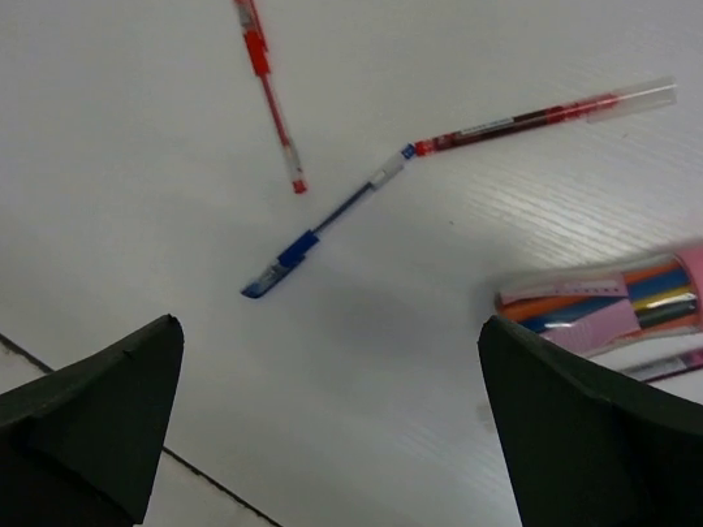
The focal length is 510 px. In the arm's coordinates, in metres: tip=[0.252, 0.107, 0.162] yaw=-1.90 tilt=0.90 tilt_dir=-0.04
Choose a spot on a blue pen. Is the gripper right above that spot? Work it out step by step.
Blue pen: pixel (326, 227)
Where the gripper would land: (429, 286)
Gap right in the image ≈ -0.066 m
Gap up in the image ≈ 0.038 m
Image right, in the arm's axes = (cos(yaw), sin(yaw)) = (cos(-1.90), sin(-1.90)) = (-0.323, -0.946)
Image up, in the arm's axes = (-sin(yaw), cos(yaw)) = (0.946, -0.323)
Move = gap right * image right + gap up * image up = -0.066 * (-0.323, -0.946) + 0.038 * (0.946, -0.323) = (0.057, 0.050) m
Target = tip + move = (0.252, 0.107) + (0.057, 0.050) = (0.309, 0.157) m
Distance to move = sqrt(0.057^2 + 0.050^2) = 0.076 m
Lined up (within 0.02 m)? 0.076 >= 0.02, so no
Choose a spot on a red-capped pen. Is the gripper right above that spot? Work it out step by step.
Red-capped pen: pixel (264, 83)
Where the gripper would land: (429, 286)
Gap right in the image ≈ -0.107 m
Gap up in the image ≈ 0.135 m
Image right, in the arm's axes = (cos(yaw), sin(yaw)) = (cos(-1.90), sin(-1.90)) = (-0.323, -0.946)
Image up, in the arm's axes = (-sin(yaw), cos(yaw)) = (0.946, -0.323)
Move = gap right * image right + gap up * image up = -0.107 * (-0.323, -0.946) + 0.135 * (0.946, -0.323) = (0.162, 0.058) m
Target = tip + move = (0.252, 0.107) + (0.162, 0.058) = (0.414, 0.165) m
Distance to move = sqrt(0.162^2 + 0.058^2) = 0.172 m
Lined up (within 0.02 m)? 0.172 >= 0.02, so no
